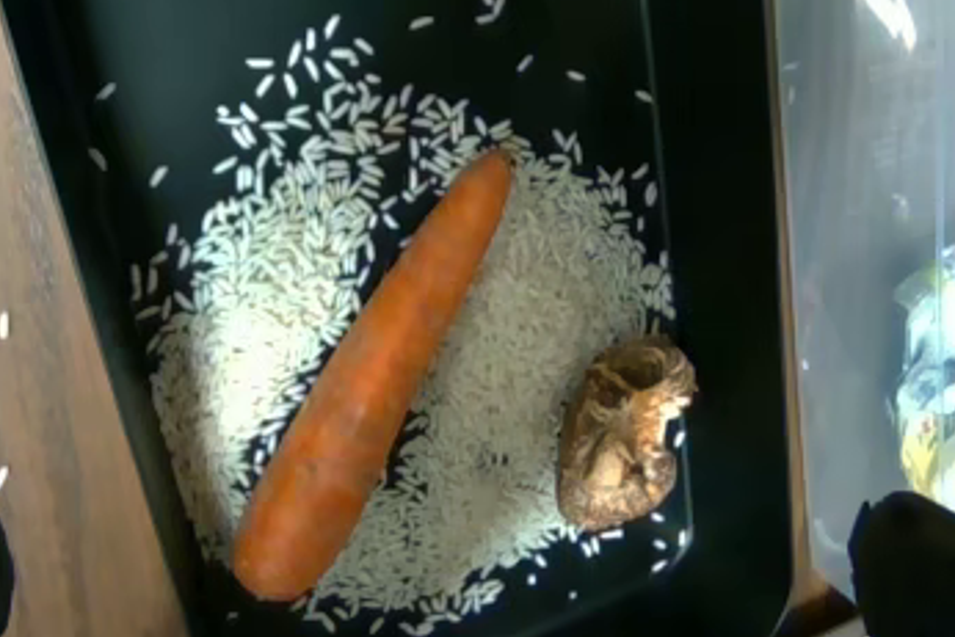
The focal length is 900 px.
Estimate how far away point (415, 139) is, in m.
0.249
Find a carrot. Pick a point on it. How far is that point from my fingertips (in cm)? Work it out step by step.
Where the fingertips would meet: at (425, 545), depth ~ 9.5 cm
Carrot: at (327, 470), depth ~ 23.1 cm
Ahead = object depth - fingertip depth = 23.1 - 9.5 = 13.6 cm
Right of the fingertips ~ -2.7 cm
Down from the fingertips ~ 2.9 cm
Total distance = sqrt(ahead**2 + right**2 + down**2) = sqrt(13.6**2 + (-2.7)**2 + 2.9**2) = 14.2 cm
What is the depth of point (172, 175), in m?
0.225
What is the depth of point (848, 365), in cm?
34.4
